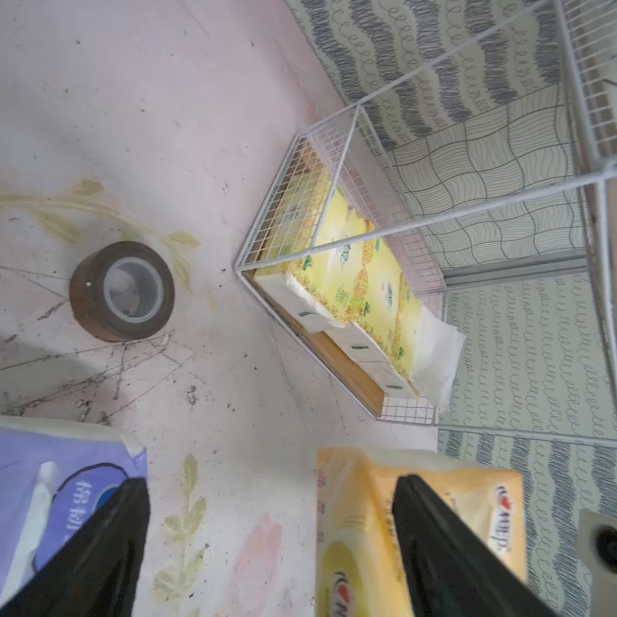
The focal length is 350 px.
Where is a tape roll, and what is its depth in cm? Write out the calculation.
Location: (122, 286)
Opposite edges: (115, 243), (128, 339)
Size in the image = sqrt((128 - 115)**2 + (339 - 243)**2) = 97 px
True size ~ 5.4 cm
Depth = focal length * true size / size in the image = 350 * 5.4 / 97 = 19.5 cm
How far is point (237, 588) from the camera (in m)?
0.276
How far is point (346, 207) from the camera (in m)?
0.347
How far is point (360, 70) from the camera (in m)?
0.502
